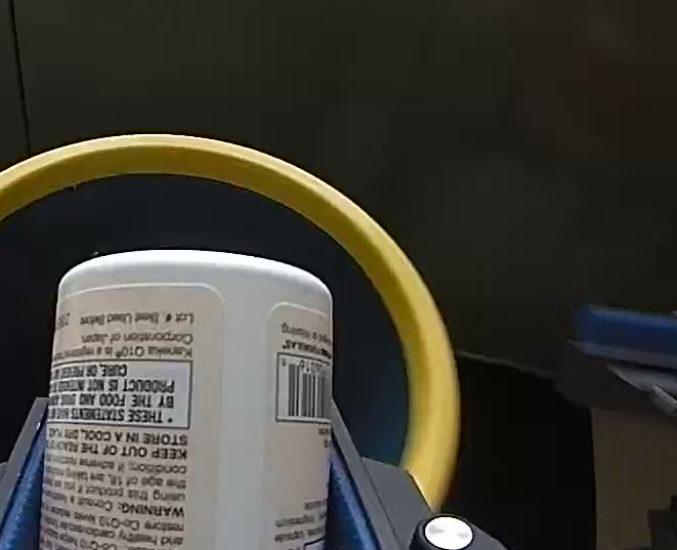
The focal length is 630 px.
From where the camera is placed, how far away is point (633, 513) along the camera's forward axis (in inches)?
39.08

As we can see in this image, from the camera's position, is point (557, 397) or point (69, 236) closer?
point (69, 236)

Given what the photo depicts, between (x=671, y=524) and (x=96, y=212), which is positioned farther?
(x=671, y=524)

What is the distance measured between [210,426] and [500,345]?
95.0 centimetres

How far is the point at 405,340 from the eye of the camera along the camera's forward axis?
10.86 inches

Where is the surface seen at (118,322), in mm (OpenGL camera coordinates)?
(-31, -7, -87)

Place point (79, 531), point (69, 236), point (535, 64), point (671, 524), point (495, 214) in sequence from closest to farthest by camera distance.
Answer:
point (79, 531) < point (69, 236) < point (535, 64) < point (495, 214) < point (671, 524)

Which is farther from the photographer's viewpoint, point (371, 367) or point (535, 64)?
point (535, 64)

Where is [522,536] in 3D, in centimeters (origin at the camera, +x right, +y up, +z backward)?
(30.6, -39.5, -89.7)

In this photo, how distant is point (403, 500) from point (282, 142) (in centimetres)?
60.8

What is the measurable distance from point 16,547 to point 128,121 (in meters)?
0.644

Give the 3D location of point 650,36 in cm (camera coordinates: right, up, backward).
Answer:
(31.3, 21.7, -52.3)

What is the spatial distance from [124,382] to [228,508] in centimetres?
2.3

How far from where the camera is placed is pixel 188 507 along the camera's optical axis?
3.15 inches

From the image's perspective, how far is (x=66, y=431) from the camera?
86 millimetres

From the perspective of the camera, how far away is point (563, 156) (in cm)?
65.6

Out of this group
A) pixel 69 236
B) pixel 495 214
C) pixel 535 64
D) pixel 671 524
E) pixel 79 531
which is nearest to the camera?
pixel 79 531

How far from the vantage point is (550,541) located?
905 millimetres

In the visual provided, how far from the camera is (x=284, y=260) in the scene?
320mm

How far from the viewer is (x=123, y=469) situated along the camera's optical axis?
0.081 m

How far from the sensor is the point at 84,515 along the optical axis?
0.081 metres

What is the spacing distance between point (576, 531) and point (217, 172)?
2.972 feet

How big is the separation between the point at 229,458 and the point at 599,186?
69.7 centimetres
